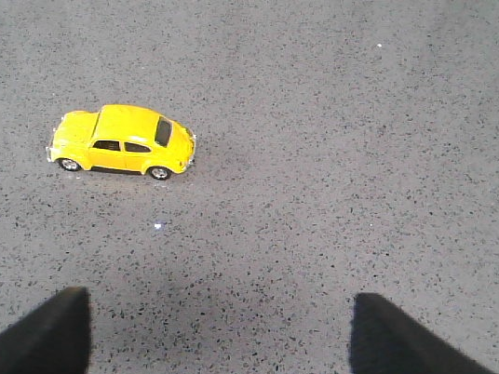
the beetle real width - 1.9 in
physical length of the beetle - 4.2 in
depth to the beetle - 12.8 in
